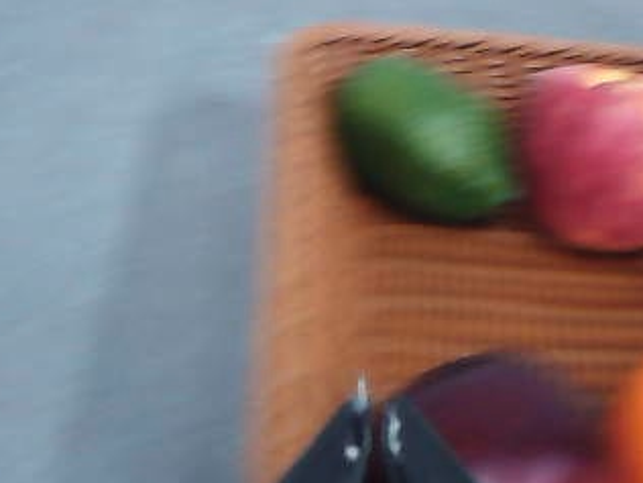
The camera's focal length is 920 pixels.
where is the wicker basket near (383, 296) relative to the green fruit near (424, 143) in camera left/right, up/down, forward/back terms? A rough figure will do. 2 cm to the left, 6 cm down, 1 cm back
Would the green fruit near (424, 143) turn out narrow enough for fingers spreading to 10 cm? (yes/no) yes
